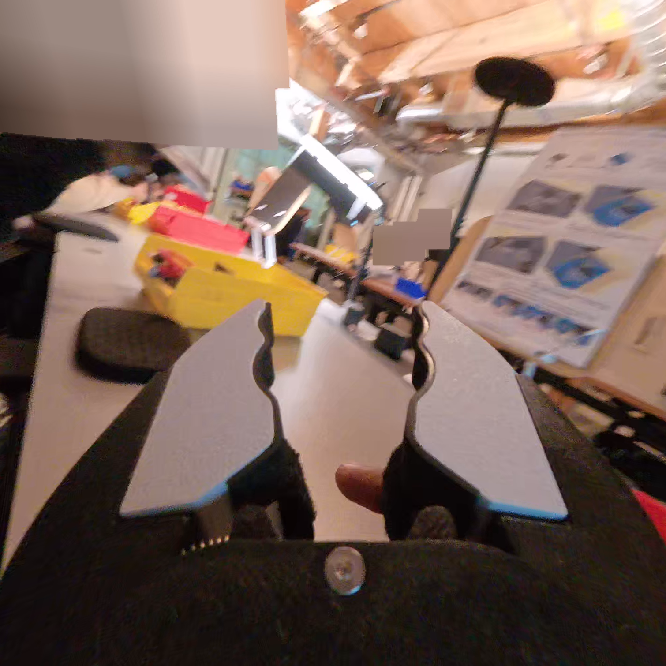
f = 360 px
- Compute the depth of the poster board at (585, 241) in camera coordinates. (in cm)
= 57.5
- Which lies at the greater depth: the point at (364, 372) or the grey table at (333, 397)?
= point at (364, 372)
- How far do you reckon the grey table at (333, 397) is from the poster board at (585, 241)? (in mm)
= 491
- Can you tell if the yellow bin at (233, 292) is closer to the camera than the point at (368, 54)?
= Yes.
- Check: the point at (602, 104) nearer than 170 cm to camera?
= No.
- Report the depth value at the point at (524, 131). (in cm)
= 484.2
